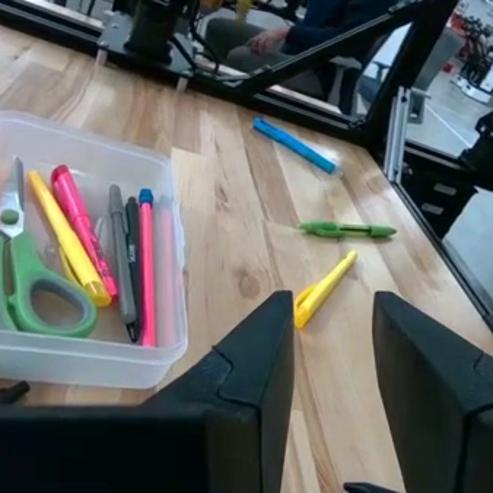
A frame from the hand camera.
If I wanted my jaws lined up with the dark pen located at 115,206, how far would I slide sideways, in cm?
Roughly 14.9 cm to the left for the dark pen located at 115,206.
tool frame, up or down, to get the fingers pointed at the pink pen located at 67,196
In the gripper's frame, pointing straight at the pink pen located at 67,196 requires the gripper to move down.
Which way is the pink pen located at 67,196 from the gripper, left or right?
For the pink pen located at 67,196, it's left.
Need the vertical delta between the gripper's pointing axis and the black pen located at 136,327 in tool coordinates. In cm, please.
Target offset 8.9 cm down.
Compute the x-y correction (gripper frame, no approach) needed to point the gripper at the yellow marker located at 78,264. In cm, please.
In the end effector's frame, pointing the fingers straight at the yellow marker located at 78,264 calls for a shift of 14.4 cm to the left and 6.0 cm down.
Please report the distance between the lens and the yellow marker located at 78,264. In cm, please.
Somewhere near 28.8 cm.
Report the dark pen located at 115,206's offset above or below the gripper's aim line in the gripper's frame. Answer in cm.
The up/down move of the end effector in its own frame that lines it up with the dark pen located at 115,206 is 4.7 cm down.
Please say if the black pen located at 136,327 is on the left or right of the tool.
Confirmed: left.
